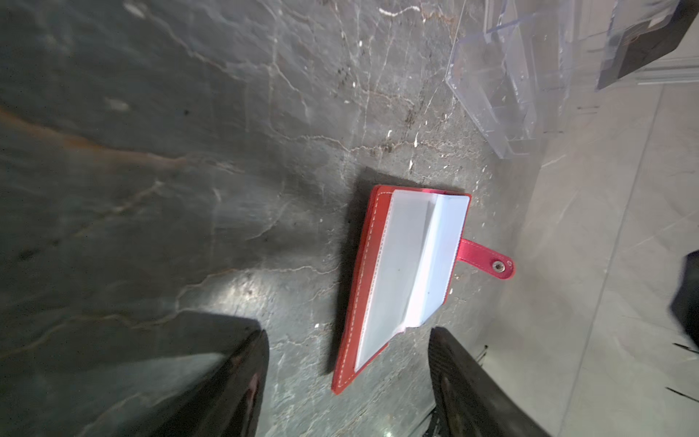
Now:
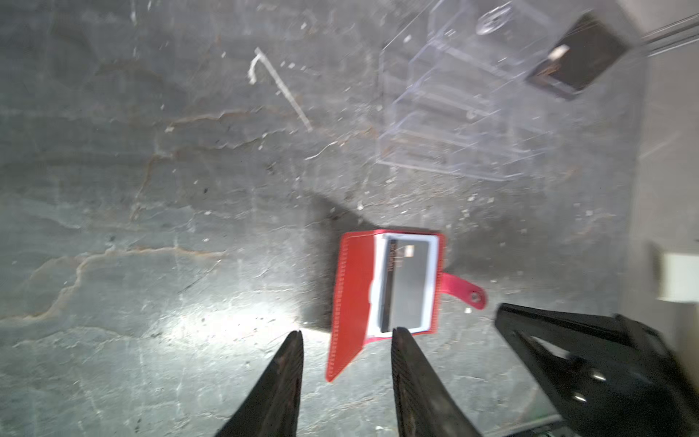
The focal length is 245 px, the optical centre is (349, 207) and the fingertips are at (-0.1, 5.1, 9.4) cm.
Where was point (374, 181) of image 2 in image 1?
[435, 109]
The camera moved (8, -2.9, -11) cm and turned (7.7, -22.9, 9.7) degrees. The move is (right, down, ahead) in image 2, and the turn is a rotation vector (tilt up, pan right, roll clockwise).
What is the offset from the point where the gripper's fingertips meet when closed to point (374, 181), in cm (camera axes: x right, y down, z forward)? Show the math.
In image 1: (435, 109)
Lens distortion: small
Without the rotation = (435, 109) rotated by (-7.7, 22.9, -9.7) degrees = (540, 103)
Shift in x = 540 − 374 = 166 px
Pixels from centre = 540 − 349 = 191 px
Depth = (focal length × move right − pixels from centre × move ahead) / shift = (245 × 8 − 191 × (-11)) / 166 = (1960 − (-2101)) / 166 = 4061 / 166 = 24.5 cm
Right of the camera ≈ 2.6 cm
Down from the camera ≈ -2.4 cm
From the fingertips = (right, down, depth) − fingertips = (2.6, -2.4, 24.5) − (-0.1, 5.1, 9.4) = (2.7, -7.5, 15.1) cm
If I closed now, would that point be between the fingertips? no
